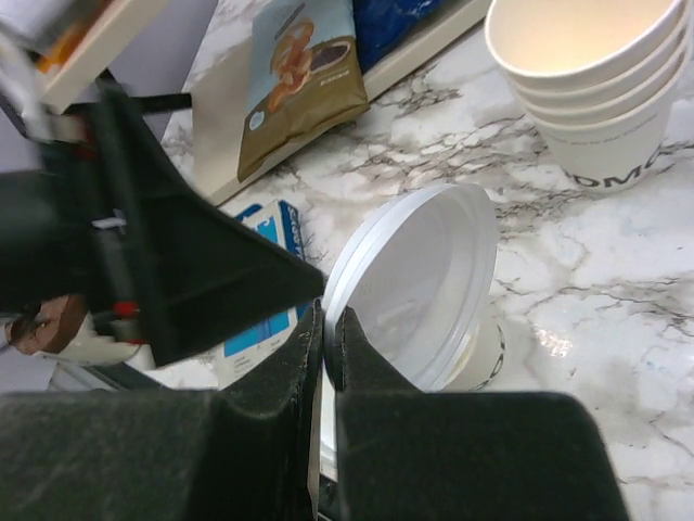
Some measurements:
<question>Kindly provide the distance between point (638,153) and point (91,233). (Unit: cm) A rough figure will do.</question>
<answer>30 cm.</answer>
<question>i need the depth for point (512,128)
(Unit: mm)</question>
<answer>376 mm.</answer>
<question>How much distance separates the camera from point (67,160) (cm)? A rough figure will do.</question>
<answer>16 cm.</answer>
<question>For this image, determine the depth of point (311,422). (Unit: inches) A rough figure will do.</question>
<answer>4 in.</answer>
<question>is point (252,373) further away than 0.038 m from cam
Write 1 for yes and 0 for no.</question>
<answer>1</answer>
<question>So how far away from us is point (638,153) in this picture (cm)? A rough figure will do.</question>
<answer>26 cm.</answer>
